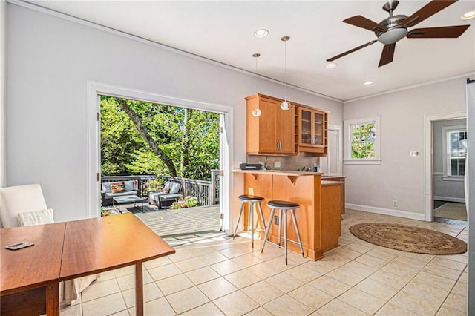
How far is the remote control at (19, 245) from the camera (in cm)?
131.2
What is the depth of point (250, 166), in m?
3.887
